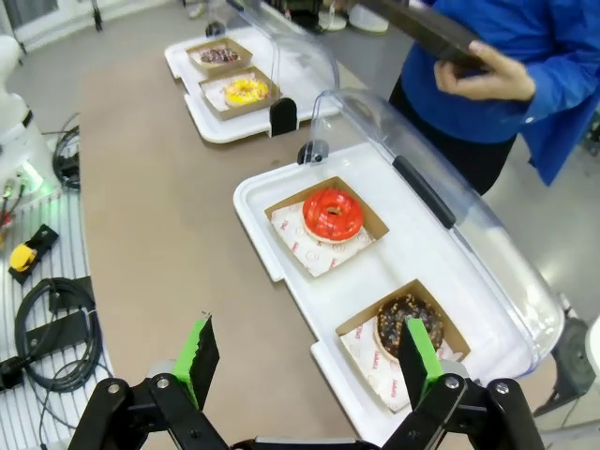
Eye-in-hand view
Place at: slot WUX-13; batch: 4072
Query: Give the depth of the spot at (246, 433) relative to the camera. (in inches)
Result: 14.0
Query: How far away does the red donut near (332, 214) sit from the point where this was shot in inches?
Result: 20.2
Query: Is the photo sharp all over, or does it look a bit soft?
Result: A bit soft
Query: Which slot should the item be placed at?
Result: WUX-13
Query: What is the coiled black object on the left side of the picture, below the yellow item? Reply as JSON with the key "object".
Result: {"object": "cable"}
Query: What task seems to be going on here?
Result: A gripper seems to be handling donuts in small boxes on a white tray.
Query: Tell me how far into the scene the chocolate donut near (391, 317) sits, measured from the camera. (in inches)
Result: 16.3
